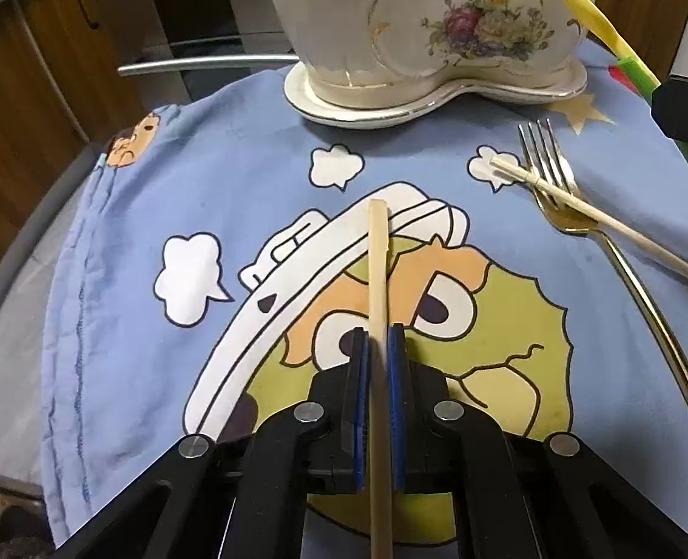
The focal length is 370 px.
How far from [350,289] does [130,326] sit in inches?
3.95

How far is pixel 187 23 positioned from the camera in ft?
1.677

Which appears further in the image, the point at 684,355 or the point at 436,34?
the point at 436,34

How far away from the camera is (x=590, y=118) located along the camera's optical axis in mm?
176

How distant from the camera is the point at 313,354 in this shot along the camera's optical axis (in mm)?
134

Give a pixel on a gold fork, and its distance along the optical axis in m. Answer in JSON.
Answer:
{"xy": [623, 272], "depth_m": 0.125}

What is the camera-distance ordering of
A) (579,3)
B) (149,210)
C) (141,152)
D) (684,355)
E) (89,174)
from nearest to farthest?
(579,3) < (684,355) < (149,210) < (141,152) < (89,174)

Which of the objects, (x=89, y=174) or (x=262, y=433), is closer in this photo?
(x=262, y=433)

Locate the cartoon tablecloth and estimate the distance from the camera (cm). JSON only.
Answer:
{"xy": [259, 138], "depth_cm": 19.6}

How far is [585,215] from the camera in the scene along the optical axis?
0.463 feet

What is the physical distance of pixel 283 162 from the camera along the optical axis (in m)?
0.186

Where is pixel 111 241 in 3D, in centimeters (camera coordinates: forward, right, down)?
(17.0, -12.4, -1.7)

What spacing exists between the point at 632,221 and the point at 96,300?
0.263m

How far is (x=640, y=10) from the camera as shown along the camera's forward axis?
0.234 metres

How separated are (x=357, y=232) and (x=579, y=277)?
0.097 m

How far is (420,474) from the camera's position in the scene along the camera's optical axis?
2.74 inches

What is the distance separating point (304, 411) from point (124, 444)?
0.310ft

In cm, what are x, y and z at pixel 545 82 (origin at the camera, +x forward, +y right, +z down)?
(16.1, 10.9, -10.6)

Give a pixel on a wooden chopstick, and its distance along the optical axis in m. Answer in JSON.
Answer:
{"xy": [378, 266], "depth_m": 0.147}

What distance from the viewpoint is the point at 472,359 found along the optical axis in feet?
0.405
